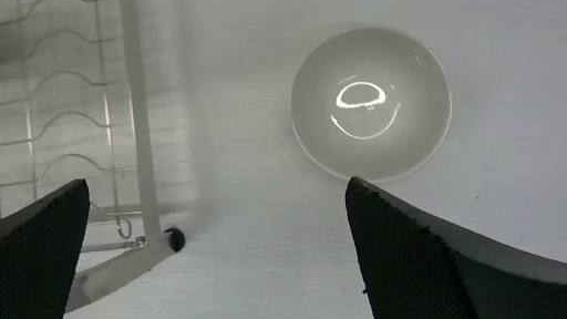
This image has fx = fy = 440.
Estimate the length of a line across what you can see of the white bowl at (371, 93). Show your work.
True span ≈ 11.4 cm
Opposite edges: (290, 105), (451, 105)
Span in the image = 451 - 290 = 161 px
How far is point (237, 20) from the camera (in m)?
0.405
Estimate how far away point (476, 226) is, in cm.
34.8
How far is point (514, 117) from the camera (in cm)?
34.5
